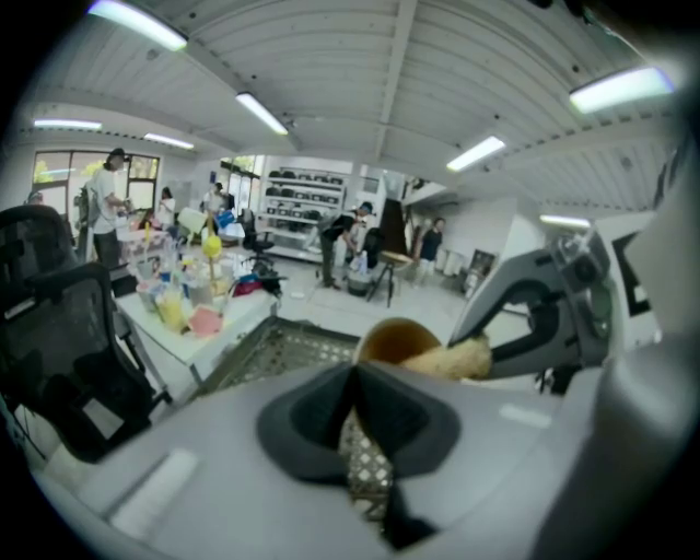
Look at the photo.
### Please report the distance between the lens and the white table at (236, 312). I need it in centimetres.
51

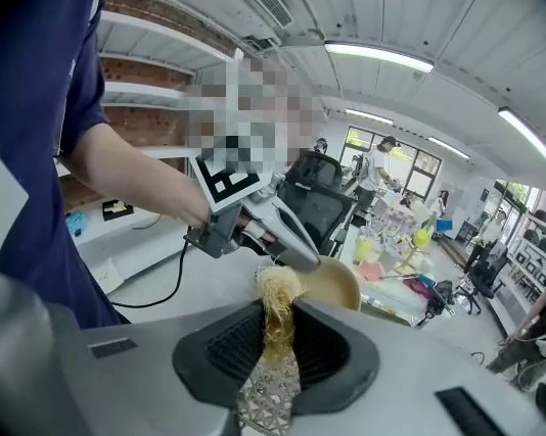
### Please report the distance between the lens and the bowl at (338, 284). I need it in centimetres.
17

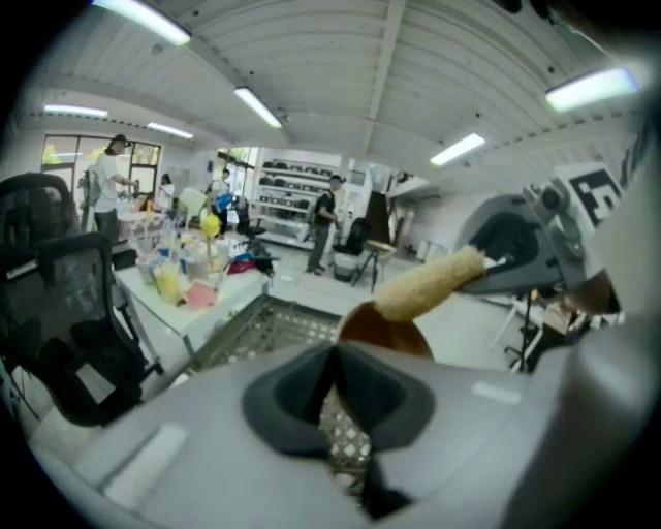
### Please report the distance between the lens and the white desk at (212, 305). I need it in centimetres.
40

